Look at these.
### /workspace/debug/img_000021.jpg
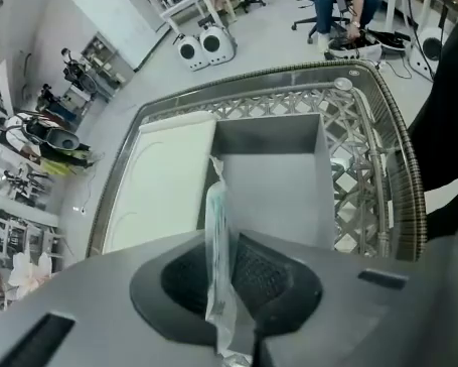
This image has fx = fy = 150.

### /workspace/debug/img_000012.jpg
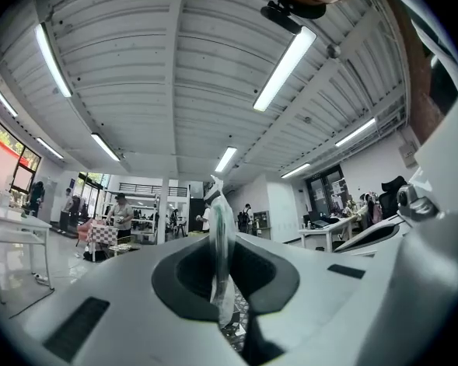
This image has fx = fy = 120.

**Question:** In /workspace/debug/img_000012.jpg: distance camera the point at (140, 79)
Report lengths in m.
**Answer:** 1.0 m

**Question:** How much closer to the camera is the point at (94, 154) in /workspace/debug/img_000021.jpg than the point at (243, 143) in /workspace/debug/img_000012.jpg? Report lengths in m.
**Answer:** 0.9 m

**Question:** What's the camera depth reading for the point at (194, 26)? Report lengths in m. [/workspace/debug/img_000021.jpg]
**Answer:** 2.1 m

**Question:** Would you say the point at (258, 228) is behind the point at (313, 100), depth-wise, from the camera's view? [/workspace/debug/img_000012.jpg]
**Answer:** yes

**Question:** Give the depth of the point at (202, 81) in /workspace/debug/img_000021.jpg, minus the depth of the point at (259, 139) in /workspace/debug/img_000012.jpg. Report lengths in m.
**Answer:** -1.2 m

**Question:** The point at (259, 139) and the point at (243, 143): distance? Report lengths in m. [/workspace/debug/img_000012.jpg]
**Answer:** 0.4 m

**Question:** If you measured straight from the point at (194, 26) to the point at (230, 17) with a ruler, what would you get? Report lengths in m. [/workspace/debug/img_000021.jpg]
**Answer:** 1.0 m

